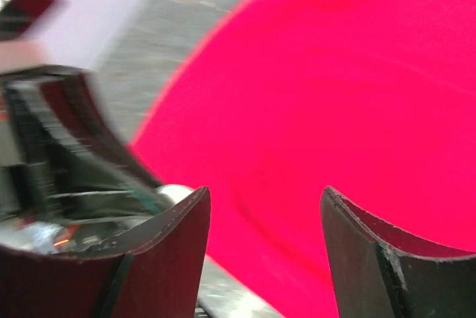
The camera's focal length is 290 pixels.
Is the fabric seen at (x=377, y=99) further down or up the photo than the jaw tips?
up
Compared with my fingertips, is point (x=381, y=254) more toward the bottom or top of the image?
bottom
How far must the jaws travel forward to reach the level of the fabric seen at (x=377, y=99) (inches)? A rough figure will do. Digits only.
7
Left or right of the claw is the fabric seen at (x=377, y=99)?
right
